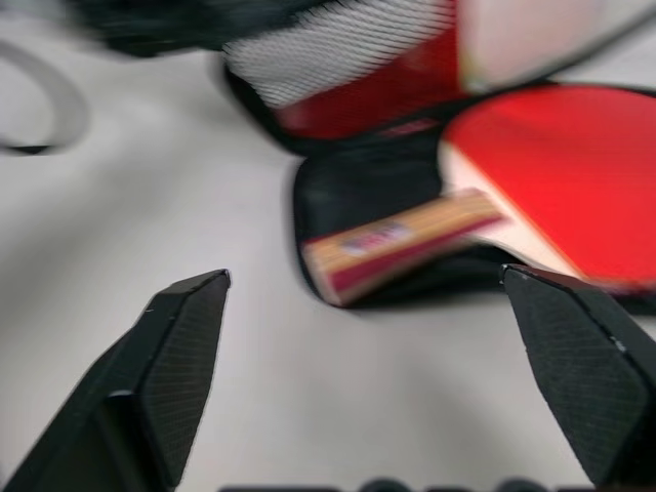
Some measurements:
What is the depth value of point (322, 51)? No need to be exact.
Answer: 24 cm.
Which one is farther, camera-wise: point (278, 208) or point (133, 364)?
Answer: Point (278, 208) sits farther back.
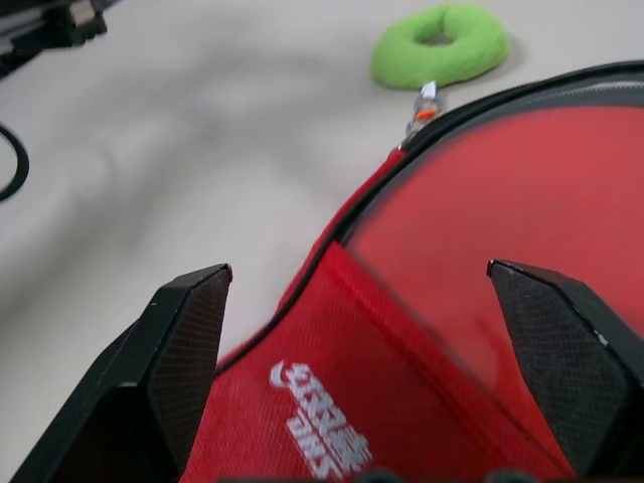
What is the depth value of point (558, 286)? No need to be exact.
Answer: 8 cm.
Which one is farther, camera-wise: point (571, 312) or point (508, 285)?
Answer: Point (508, 285) sits farther back.
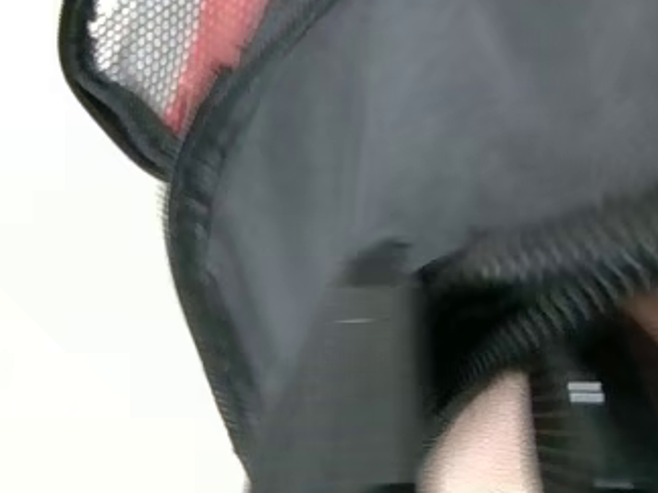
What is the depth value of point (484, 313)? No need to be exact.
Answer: 8 cm.
